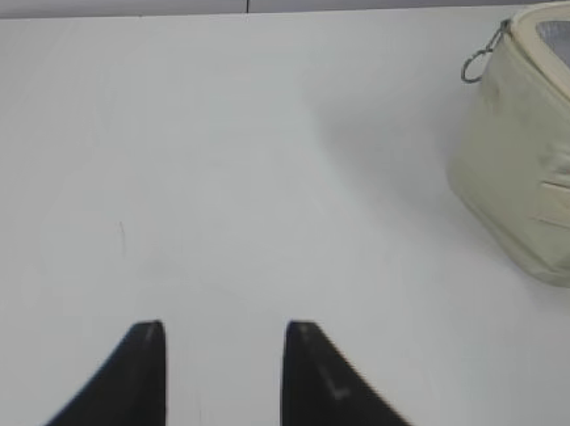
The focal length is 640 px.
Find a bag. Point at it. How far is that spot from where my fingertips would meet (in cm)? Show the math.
Where the fingertips would meet: at (224, 366), depth ≈ 12.0 cm
Bag: at (540, 164), depth ≈ 41.3 cm
Ahead = object depth - fingertip depth = 41.3 - 12.0 = 29.3 cm
Right of the fingertips ≈ 20.6 cm
Down from the fingertips ≈ -5.1 cm
Straight-line distance = √(ahead² + right² + down²) = √(29.3² + 20.6² + (-5.1)²) = 36.2 cm
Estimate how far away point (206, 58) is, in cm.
64.8
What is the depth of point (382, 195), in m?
0.517
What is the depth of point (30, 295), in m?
0.439
